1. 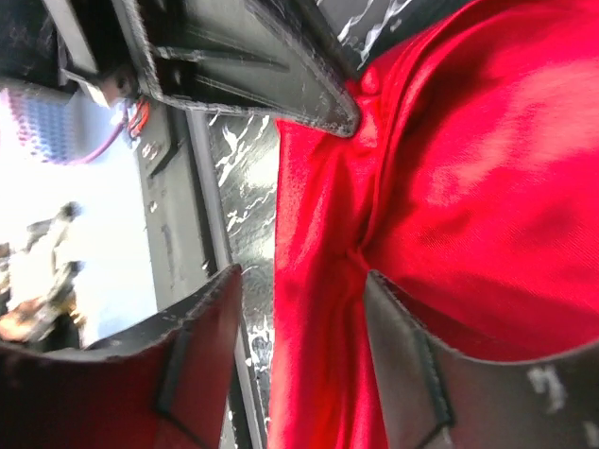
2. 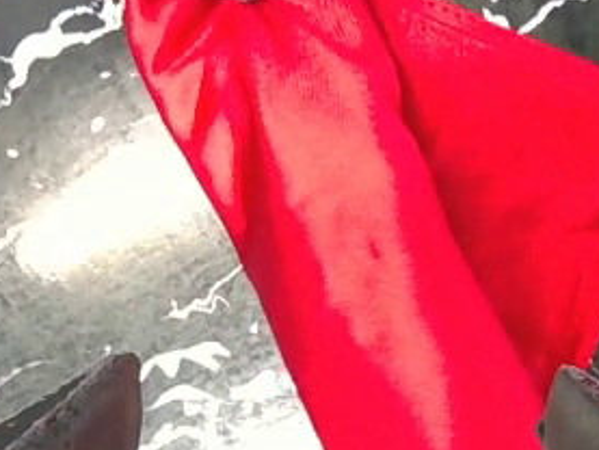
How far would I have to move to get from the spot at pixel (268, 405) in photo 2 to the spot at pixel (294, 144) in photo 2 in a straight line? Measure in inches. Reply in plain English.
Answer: Approximately 3 inches.
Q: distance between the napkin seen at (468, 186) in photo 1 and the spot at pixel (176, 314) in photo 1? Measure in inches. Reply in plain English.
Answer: Best guess: 4 inches.
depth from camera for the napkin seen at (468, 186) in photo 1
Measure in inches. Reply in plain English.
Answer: It's about 5 inches away.
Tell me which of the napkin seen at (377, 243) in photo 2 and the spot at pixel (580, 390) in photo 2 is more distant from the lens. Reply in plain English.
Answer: The napkin seen at (377, 243) in photo 2, by depth.
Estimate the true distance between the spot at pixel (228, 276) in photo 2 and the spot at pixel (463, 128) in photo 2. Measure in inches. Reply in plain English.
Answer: The distance is about 3 inches.
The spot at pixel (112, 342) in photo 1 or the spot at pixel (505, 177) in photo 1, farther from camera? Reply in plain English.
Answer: The spot at pixel (505, 177) in photo 1 is further away.
